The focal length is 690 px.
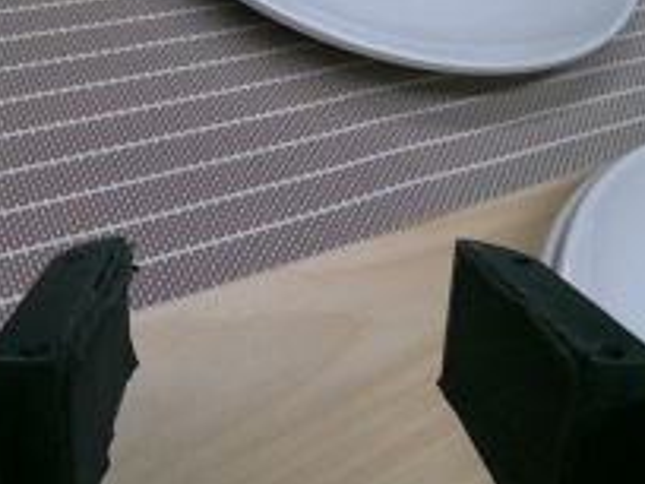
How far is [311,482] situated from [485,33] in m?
0.175

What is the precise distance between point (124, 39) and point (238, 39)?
0.038 m

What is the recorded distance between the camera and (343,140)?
21.8 cm

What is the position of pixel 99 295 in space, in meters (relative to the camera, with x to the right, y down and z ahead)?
(-0.028, 0.007, 0.083)

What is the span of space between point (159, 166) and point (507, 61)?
117 millimetres

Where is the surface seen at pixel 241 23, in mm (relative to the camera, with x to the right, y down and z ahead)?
(-28, -75, 236)

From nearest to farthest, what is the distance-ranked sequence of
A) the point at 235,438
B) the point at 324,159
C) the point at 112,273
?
the point at 112,273, the point at 235,438, the point at 324,159

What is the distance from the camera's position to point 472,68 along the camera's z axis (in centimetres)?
22.4

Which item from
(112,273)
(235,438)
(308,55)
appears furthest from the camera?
(308,55)

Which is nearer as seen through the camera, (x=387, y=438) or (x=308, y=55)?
(x=387, y=438)

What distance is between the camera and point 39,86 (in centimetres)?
19.6

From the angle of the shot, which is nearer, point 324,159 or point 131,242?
point 131,242

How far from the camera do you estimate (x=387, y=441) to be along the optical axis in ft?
0.551

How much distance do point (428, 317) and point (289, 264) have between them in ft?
0.132

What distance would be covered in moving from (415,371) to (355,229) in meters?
0.044

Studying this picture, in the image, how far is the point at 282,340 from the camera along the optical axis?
6.86 inches

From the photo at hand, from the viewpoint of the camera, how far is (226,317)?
17.3 centimetres

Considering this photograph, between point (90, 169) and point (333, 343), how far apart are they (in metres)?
0.082

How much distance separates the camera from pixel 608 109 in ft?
0.866

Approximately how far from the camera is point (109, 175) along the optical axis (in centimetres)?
18.6

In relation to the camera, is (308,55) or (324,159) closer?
(324,159)

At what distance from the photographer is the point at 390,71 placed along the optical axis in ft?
0.795

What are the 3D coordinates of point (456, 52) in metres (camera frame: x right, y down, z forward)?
(0.042, -0.061, 0.228)
